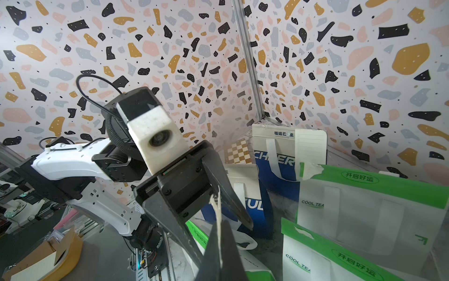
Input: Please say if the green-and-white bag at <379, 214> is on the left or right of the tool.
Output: right
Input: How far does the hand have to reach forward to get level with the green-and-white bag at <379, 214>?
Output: 13.0 cm
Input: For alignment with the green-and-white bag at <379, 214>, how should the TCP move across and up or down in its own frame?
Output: right: 27.4 cm, then down: 14.3 cm
